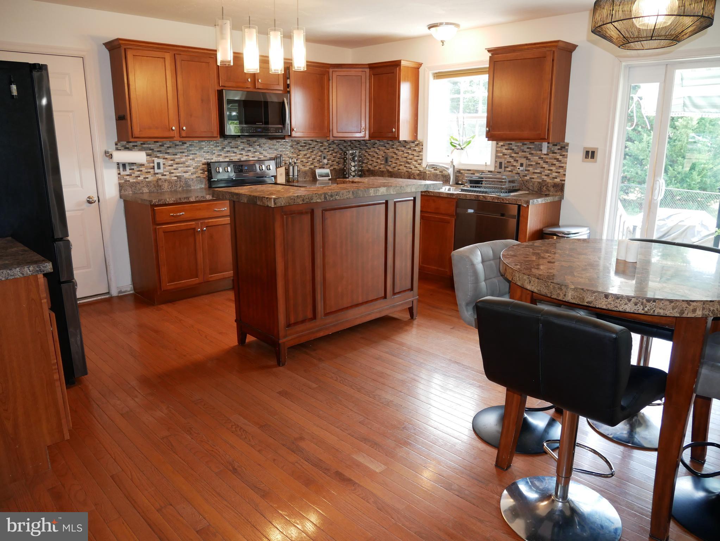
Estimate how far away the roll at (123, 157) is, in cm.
429.8
